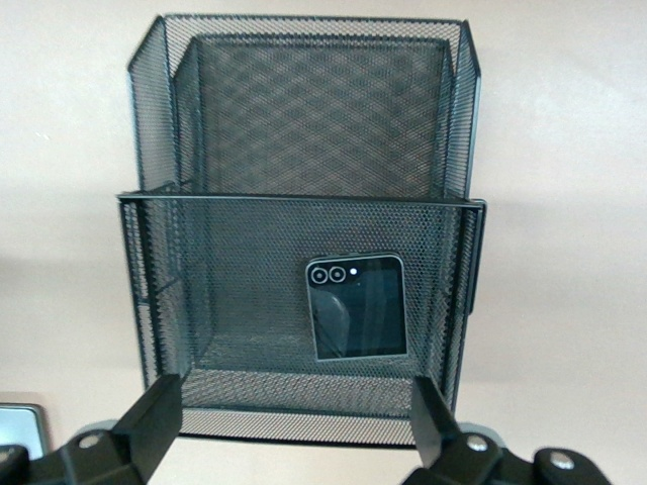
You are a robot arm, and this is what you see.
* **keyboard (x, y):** keyboard not visible
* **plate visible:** no
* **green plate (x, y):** no green plate in view
